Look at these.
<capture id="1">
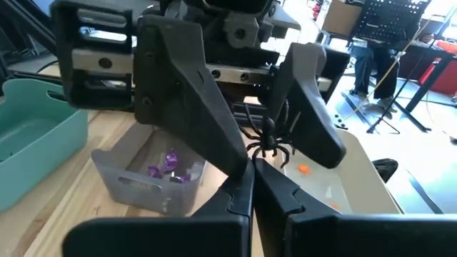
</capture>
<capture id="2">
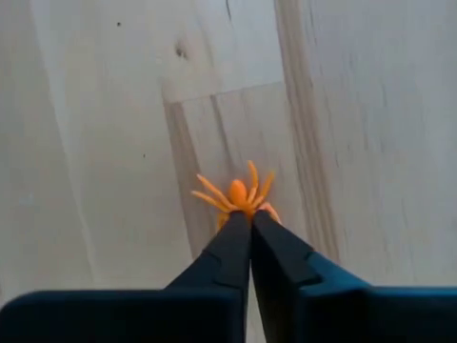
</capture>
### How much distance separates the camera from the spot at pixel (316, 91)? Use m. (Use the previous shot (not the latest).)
0.13 m.

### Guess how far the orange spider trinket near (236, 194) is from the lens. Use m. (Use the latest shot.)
0.11 m.

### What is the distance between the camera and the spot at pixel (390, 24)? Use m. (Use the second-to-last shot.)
1.82 m.

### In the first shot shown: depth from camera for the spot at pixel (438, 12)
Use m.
2.17 m.

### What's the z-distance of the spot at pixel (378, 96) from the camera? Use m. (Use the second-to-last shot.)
2.66 m.

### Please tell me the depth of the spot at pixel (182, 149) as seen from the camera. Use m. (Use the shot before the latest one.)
0.42 m.

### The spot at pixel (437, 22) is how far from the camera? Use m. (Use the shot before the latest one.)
2.16 m.

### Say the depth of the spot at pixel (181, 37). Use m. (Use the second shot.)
0.10 m.

